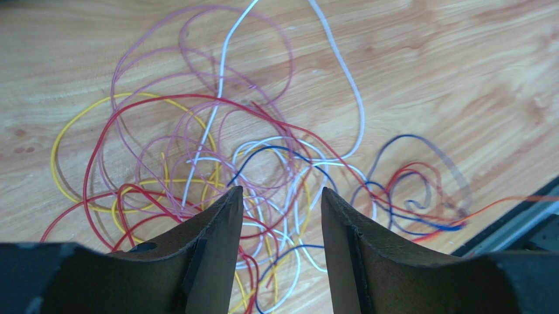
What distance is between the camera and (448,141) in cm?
32.4

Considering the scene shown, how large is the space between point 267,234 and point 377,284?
192mm

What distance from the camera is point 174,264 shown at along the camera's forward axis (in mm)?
56

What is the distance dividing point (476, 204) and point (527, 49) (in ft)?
0.694

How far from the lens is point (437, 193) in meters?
0.325

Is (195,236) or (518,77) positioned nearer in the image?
(195,236)

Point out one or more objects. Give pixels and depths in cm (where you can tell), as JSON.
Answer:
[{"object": "orange cable", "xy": [515, 199]}, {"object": "wooden worktop", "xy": [459, 72], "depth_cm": 31.9}, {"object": "cables", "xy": [255, 154]}]

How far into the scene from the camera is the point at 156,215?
8.22 inches

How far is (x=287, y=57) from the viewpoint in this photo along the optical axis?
236 mm

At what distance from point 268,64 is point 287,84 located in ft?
0.075

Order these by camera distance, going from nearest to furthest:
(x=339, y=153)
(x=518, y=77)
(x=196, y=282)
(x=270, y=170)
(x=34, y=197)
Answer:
(x=196, y=282)
(x=34, y=197)
(x=270, y=170)
(x=339, y=153)
(x=518, y=77)

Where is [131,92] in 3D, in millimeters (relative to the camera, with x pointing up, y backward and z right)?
(47, -194, -105)

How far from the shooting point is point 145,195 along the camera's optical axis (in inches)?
8.06

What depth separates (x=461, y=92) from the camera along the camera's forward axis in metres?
0.323

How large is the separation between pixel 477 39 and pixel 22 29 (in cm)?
41.5

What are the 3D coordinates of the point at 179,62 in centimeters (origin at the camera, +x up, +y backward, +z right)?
(7.1, -20.4, -7.5)

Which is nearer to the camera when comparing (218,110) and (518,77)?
(218,110)

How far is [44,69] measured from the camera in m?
0.174
